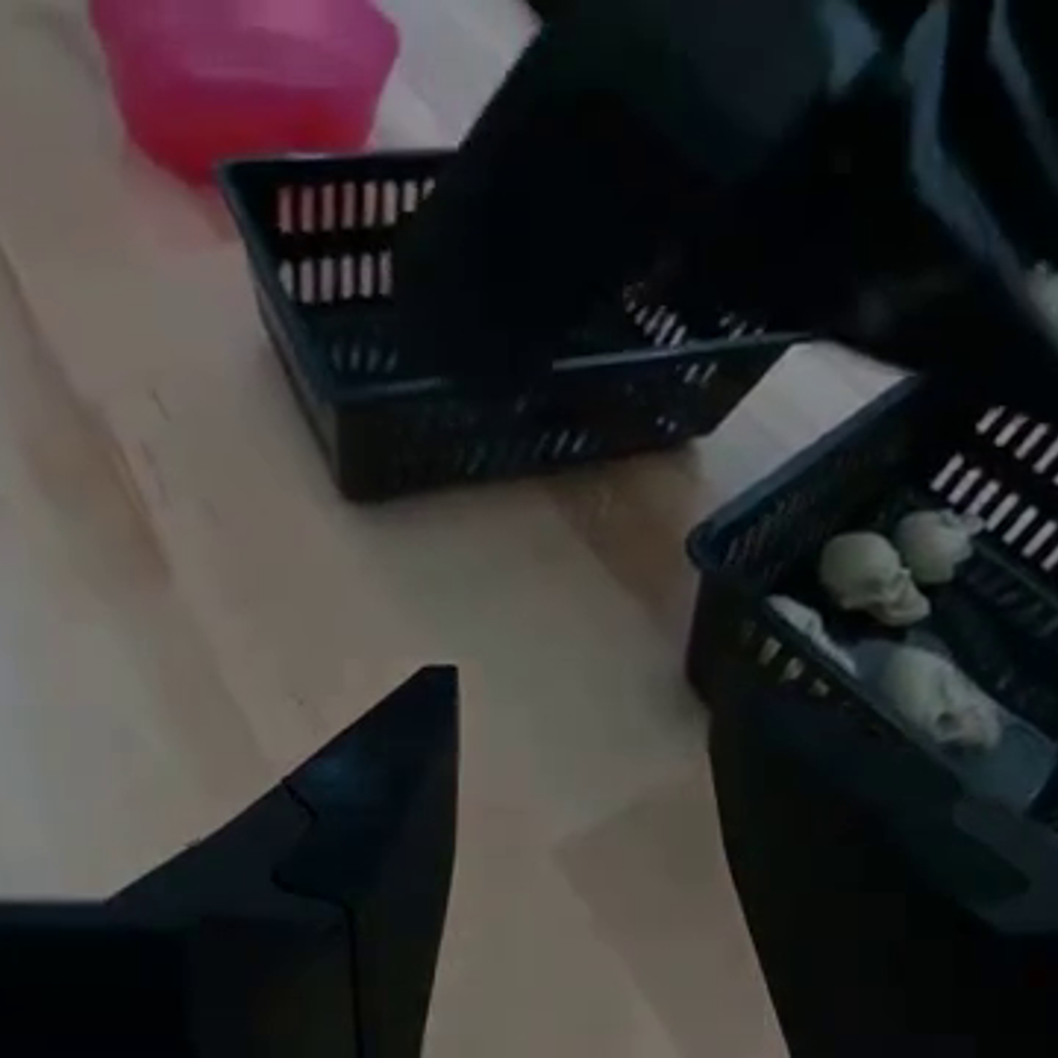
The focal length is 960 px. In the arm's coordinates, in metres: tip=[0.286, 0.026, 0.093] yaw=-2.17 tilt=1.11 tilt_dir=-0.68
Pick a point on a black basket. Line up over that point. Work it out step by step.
Black basket: pixel (662, 368)
Spot straight below the gripper: (448, 997)
Offset right in the image ≈ 0.047 m
Offset up in the image ≈ 0.152 m
Image right, in the arm's axes = (cos(yaw), sin(yaw)) = (cos(-2.17), sin(-2.17)) = (-0.564, -0.826)
Image up, in the arm's axes = (-sin(yaw), cos(yaw)) = (0.826, -0.564)
Move = offset right × image right + offset up × image up = 0.047 × (-0.564, -0.826) + 0.152 × (0.826, -0.564) = (0.099, -0.125) m
Target = tip + move = (0.286, 0.026) + (0.099, -0.125) = (0.385, -0.099) m
Length of the move = √(0.099² + (-0.125)²) = 0.159 m
Lined up before the move (within 0.02 m)? 0.159 ≥ 0.02, so no
